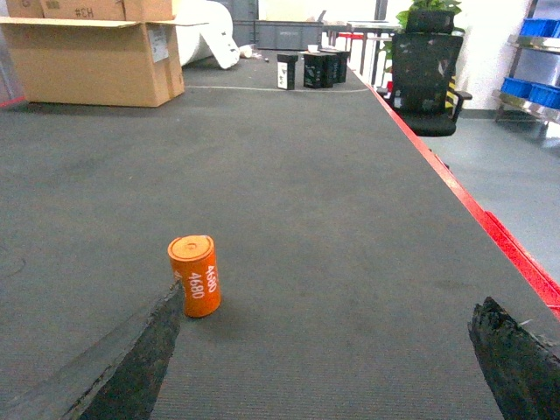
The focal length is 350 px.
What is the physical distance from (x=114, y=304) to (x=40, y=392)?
363mm

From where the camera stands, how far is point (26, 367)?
1.056 feet

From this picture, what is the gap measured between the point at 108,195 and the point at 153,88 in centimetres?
62.0

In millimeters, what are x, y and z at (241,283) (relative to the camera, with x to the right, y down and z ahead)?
(-54, 77, 422)

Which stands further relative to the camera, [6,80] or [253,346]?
[6,80]

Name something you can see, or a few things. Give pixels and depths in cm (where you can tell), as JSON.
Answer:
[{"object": "black office chair", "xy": [424, 73]}, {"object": "red strip", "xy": [516, 257], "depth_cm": 48.5}, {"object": "orange cap", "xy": [194, 276], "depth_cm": 34.2}]

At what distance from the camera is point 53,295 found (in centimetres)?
39.9

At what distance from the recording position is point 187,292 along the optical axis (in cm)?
35.0

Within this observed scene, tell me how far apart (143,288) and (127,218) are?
179 millimetres

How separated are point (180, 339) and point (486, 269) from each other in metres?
0.388

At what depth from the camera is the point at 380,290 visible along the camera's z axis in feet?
1.371

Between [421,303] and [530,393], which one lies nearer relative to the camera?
[530,393]

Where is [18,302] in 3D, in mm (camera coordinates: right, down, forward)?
(-299, 93, 389)

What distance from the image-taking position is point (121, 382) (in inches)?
2.77

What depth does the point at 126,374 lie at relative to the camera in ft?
0.237

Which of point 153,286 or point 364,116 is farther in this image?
point 364,116

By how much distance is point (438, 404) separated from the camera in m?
0.300

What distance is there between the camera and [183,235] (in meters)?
0.508
